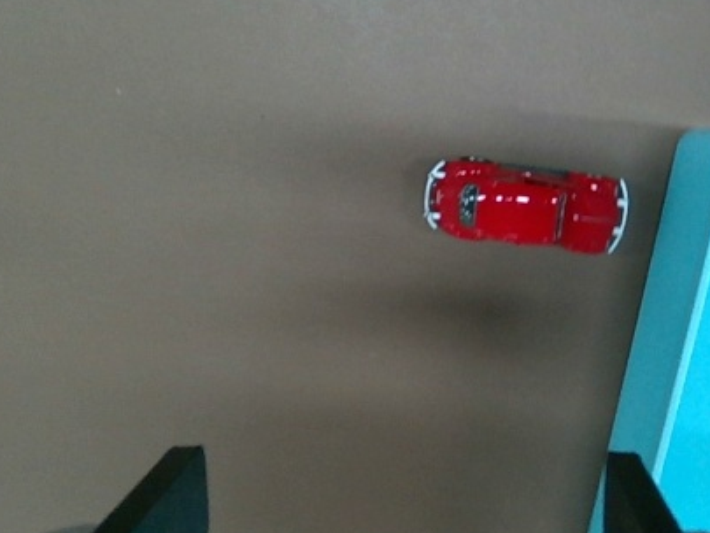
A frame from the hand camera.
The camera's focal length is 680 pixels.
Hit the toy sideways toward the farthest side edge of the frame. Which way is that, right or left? left
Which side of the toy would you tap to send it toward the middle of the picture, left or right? right
